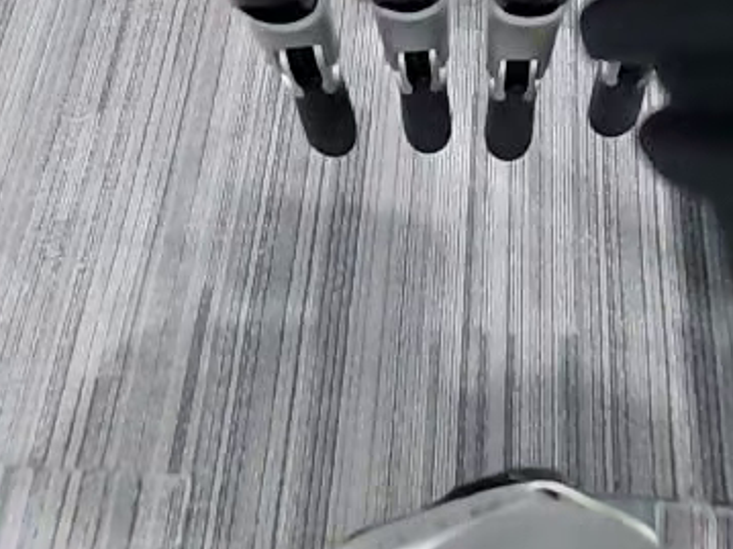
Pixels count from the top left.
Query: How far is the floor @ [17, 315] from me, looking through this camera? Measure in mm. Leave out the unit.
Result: 551
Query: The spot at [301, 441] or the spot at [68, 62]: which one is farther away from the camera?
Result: spot at [68, 62]
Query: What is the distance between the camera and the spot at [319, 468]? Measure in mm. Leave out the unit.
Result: 491
